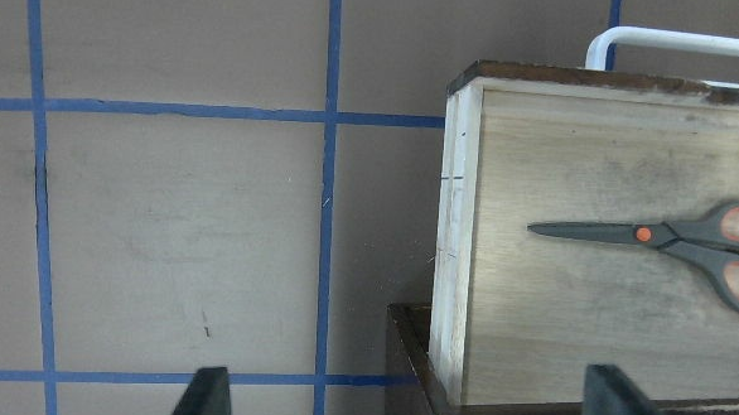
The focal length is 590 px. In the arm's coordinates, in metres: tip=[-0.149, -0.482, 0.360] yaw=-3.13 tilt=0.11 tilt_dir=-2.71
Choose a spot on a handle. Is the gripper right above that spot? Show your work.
Handle: at (636, 35)
Where the gripper would land: (347, 206)
Error right in the picture ≈ 0.176 m
Error up in the picture ≈ 0.121 m
Picture right, in the arm's axes = (cos(yaw), sin(yaw)) = (cos(-3.13), sin(-3.13)) = (-1.000, -0.012)
Picture up, in the arm's axes = (-sin(yaw), cos(yaw)) = (0.012, -1.000)
Move = error right * picture right + error up * picture up = 0.176 * (-1.000, -0.012) + 0.121 * (0.012, -1.000) = (-0.175, -0.123) m
New position = tip + move = (-0.149, -0.482) + (-0.175, -0.123) = (-0.324, -0.605) m
Distance to move = sqrt((-0.175)^2 + (-0.123)^2) = 0.214 m
Lined up (within 0.02 m)? 0.214 >= 0.02, so no
